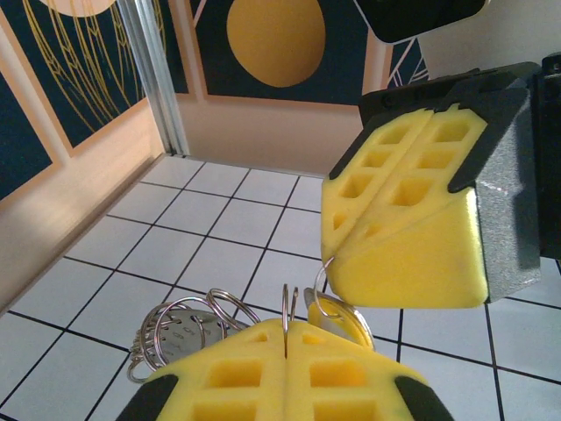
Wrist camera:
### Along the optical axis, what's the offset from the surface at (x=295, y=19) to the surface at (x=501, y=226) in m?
Around -0.477 m.

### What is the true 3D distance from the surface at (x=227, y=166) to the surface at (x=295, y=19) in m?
Around 0.291 m.

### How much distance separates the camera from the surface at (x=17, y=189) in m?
Around 0.481 m.

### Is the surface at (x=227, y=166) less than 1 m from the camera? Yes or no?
Yes.

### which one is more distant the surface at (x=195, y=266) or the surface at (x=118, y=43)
The surface at (x=118, y=43).

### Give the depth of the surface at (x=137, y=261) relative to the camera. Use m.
Around 0.518 m.

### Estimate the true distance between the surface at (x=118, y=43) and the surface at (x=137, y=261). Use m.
Around 0.396 m.

